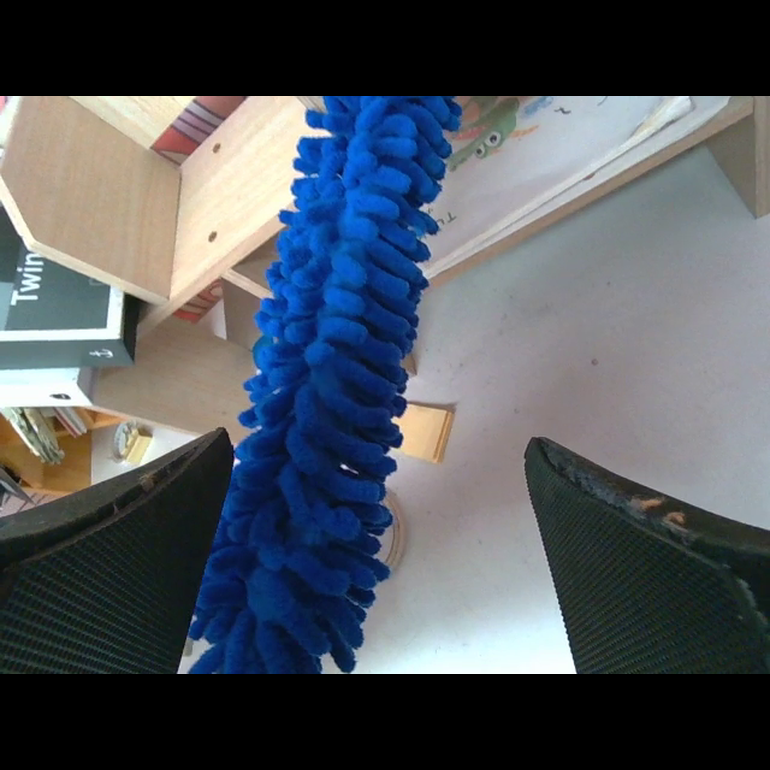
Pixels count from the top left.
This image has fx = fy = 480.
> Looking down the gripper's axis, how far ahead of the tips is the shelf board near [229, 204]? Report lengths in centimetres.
23.3 cm.
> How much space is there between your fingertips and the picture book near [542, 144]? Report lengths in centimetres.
27.7 cm.
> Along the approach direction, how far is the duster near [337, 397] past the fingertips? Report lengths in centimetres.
2.2 cm.
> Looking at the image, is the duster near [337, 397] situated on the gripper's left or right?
Left.
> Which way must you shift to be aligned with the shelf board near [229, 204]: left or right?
Left.
